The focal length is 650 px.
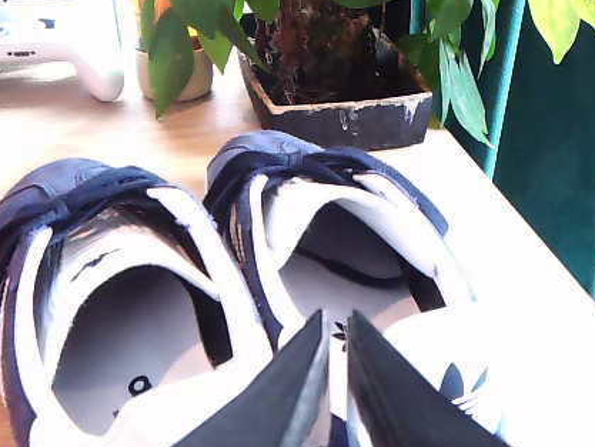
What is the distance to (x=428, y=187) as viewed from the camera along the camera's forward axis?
0.432m

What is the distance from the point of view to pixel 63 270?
23.7 cm

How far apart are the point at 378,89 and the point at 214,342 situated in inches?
13.47

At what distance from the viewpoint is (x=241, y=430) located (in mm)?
87

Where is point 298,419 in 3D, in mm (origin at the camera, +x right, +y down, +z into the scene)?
(0, 27, 91)

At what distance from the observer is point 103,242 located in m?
0.246

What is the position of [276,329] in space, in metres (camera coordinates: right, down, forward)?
(-0.007, 0.035, 0.221)

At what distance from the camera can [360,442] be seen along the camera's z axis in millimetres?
108

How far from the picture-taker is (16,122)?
516mm

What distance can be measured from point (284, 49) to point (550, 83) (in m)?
0.277

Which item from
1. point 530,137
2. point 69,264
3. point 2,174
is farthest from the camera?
point 530,137

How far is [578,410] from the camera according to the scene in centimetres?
28.0

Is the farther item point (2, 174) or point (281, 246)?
point (2, 174)

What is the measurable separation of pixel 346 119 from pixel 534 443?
0.827 feet

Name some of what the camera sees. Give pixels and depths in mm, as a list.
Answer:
- paired shoes (219, 289): 225 mm

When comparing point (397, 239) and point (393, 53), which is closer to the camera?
point (397, 239)

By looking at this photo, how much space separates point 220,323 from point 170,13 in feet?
1.080

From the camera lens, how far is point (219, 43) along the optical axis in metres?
0.488
